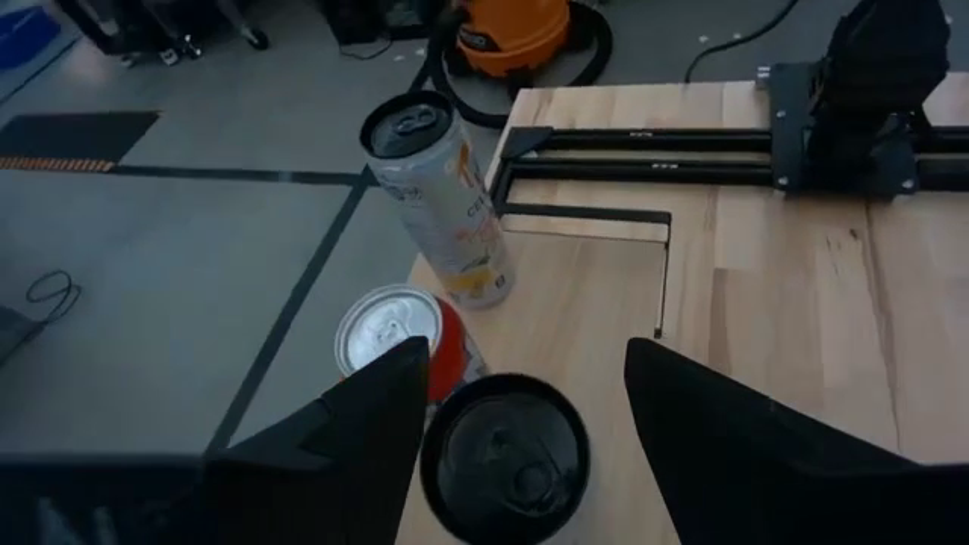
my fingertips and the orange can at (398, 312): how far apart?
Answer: 0.137 meters
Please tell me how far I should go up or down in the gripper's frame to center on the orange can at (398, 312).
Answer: down: 0.041 meters
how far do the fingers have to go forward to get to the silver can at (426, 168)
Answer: 0.162 meters
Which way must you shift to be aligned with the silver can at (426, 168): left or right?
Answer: left
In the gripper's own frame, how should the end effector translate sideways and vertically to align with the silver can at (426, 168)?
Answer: left: 0.043 meters, up: 0.021 meters
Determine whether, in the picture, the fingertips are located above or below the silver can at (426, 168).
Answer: below
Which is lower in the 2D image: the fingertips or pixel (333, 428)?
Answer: pixel (333, 428)
